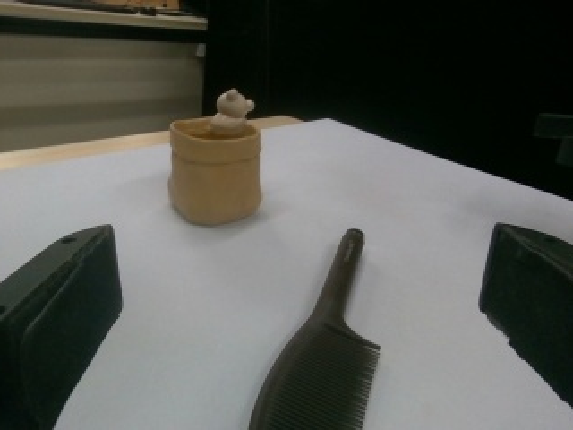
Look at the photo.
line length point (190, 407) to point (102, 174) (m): 0.3
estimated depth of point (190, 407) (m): 0.2
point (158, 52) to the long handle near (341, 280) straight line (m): 1.6
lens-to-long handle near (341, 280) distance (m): 0.3
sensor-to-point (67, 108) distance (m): 1.4
